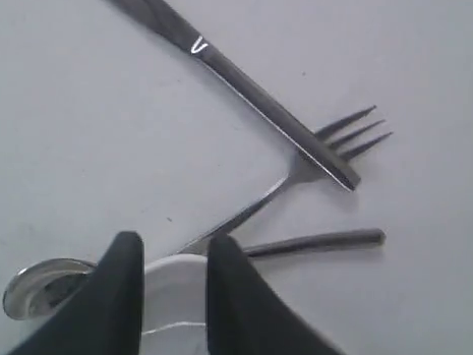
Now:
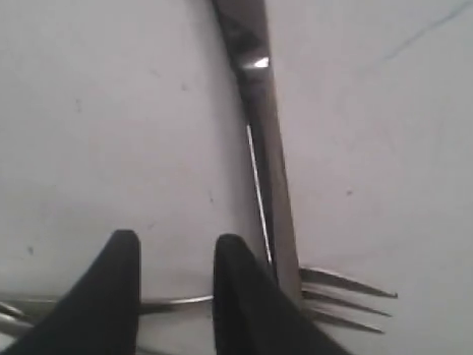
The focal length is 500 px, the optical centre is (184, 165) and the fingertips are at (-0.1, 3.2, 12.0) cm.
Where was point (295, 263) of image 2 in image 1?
[308, 134]
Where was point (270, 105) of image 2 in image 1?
[223, 59]
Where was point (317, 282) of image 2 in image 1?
[331, 133]
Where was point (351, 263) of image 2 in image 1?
[340, 104]
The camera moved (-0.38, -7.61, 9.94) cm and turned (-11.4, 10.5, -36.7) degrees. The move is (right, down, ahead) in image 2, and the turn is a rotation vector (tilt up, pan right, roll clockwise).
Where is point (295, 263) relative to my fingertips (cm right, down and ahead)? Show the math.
Same point in image 1: (308, 134)
Lens distortion: small
With the camera's turn undone = (308, 134) rotated by (11.4, -10.5, 36.7) degrees = (246, 93)
Parallax in y = 93 - 263 = -170 px
Pixels from centre = 93 - 165 = -72 px
Depth = (focal length * move down - pixels from centre * move ahead) / parallax = (500 * (-7.61) - (-72) * 9.94) / (-170) = (-3805 - (-715.68)) / (-170) = -3089.32 / (-170) = 18.2 cm
Right of the camera = (x - centre x) * depth / focal length = (295 - 184) * 18.2 / 500 = 4.0 cm
Down from the camera = (y - centre y) * depth / focal length = (263 - 165) * 18.2 / 500 = 3.6 cm
From the fingertips = (right, down, depth) - fingertips = (4.0, 3.6, 18.2) - (-0.1, 3.2, 12.0) = (4.1, 0.4, 6.2) cm
Between the fingers? no
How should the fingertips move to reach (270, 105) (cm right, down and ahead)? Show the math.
Same point in image 1: (223, 59)
Lens distortion: small
With the camera's turn undone = (223, 59) rotated by (11.4, -10.5, 36.7) degrees = (227, -24)
Parallax in y = -24 - 105 = -129 px
Pixels from centre = -24 - 165 = -189 px
Depth = (focal length * move down - pixels from centre * move ahead) / parallax = (500 * (-7.61) - (-189) * 9.94) / (-129) = (-3805 - (-1878.66)) / (-129) = -1926.34 / (-129) = 14.9 cm
Right of the camera = (x - centre x) * depth / focal length = (270 - 184) * 14.9 / 500 = 2.6 cm
Down from the camera = (y - centre y) * depth / focal length = (105 - 165) * 14.9 / 500 = -1.8 cm
From the fingertips = (right, down, depth) - fingertips = (2.6, -1.8, 14.9) - (-0.1, 3.2, 12.0) = (2.7, -5.0, 2.9) cm
Between the fingers? no
